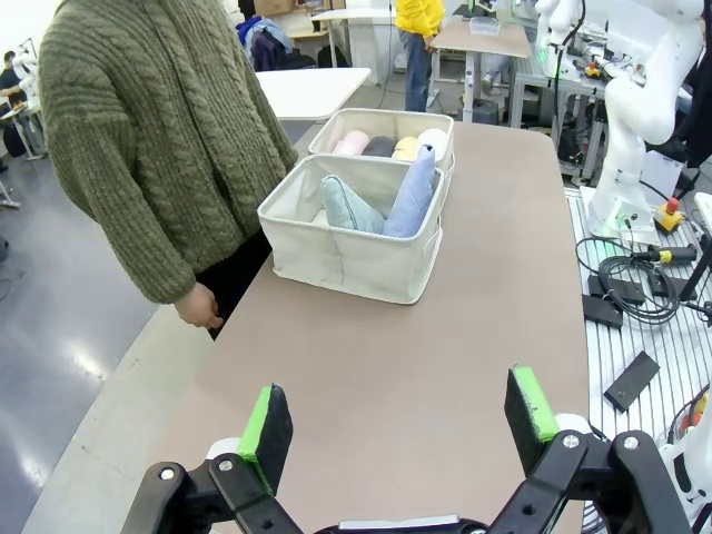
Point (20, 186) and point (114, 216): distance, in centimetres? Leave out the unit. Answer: 450.9
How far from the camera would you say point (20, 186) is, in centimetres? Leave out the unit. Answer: 335.5
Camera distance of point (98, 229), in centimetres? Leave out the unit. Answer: 250.9
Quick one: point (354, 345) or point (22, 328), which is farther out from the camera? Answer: point (22, 328)
